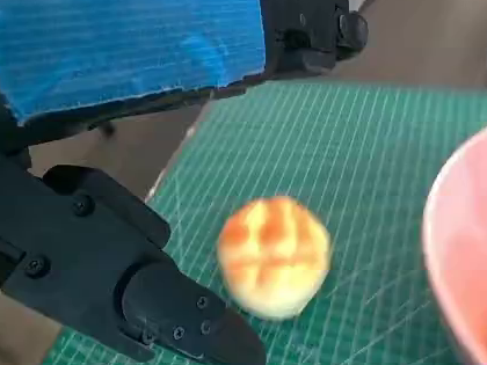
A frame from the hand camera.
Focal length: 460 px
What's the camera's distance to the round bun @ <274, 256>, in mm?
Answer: Approximately 285 mm.
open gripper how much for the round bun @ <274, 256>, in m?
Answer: Something like 0.075 m.
